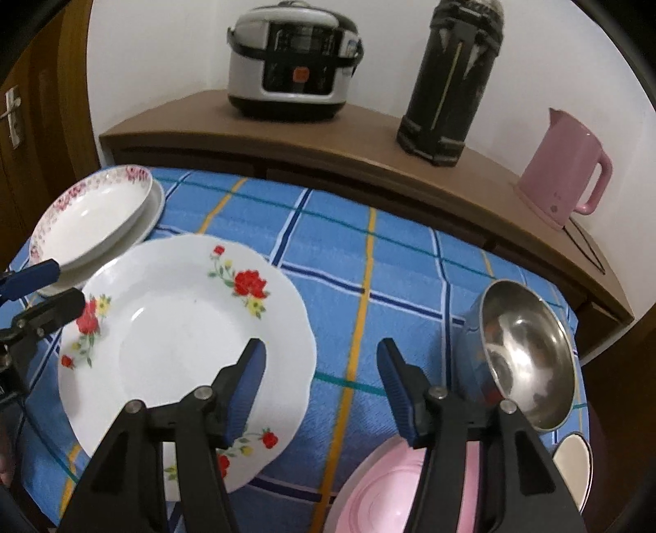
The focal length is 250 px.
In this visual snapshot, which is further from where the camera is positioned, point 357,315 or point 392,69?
point 392,69

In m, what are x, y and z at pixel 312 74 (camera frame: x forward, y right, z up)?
(0.268, -0.012, 0.292)

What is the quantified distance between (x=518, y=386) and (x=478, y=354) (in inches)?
3.48

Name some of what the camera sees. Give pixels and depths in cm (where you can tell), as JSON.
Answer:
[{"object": "rose plate", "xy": [185, 340], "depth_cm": 15.2}, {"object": "pink bowl", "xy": [394, 496]}, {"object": "steel bowl", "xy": [527, 357], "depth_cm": 15.9}, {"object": "blue checked cloth", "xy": [369, 263], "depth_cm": 22.8}]

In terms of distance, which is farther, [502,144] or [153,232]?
[502,144]

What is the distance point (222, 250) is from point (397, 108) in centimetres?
60.9

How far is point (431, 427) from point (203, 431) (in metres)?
0.070

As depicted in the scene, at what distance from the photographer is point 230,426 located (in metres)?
0.066

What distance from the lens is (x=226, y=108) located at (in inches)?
14.44

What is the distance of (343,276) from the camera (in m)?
0.213

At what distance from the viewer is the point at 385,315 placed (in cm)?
19.7

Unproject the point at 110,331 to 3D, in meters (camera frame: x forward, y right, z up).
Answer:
(0.133, -0.154, -0.038)

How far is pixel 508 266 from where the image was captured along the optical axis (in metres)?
0.278

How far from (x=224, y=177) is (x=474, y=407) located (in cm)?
32.6

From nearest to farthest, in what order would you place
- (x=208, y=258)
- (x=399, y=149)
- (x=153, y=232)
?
(x=208, y=258), (x=153, y=232), (x=399, y=149)

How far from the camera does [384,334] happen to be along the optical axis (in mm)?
186

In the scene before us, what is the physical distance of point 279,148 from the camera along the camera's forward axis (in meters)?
0.284

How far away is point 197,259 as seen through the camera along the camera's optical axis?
176 mm
